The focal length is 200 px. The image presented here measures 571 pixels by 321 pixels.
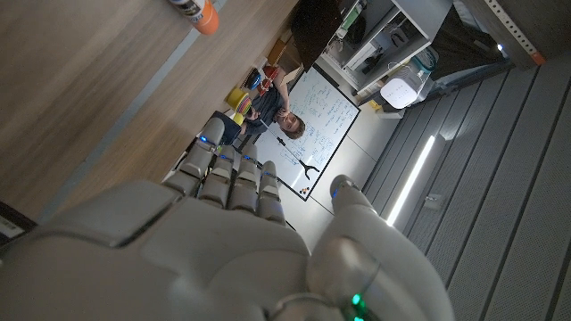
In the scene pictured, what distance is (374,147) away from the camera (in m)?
2.34

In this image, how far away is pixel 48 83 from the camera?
0.12 m

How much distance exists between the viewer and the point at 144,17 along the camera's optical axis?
0.488ft

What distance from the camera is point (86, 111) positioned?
15.7 centimetres

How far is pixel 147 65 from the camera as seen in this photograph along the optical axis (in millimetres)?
182

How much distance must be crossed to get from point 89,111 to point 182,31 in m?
0.11

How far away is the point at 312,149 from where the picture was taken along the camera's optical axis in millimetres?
1991

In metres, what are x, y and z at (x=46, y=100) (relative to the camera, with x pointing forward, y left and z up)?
(0.126, 0.149, 0.038)

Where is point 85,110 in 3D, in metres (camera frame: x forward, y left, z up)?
(0.154, 0.153, 0.040)

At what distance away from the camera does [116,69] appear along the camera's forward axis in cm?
15.6

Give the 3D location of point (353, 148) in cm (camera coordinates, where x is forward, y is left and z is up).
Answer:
(229.5, -83.8, 18.1)

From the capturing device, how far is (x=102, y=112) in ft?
0.56

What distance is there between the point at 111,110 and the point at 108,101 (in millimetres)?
12

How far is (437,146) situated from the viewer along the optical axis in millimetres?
1647
